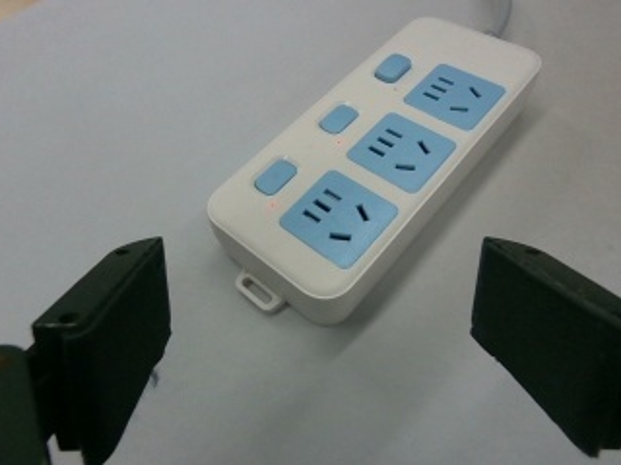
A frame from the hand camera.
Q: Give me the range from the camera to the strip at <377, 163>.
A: 7.0 in
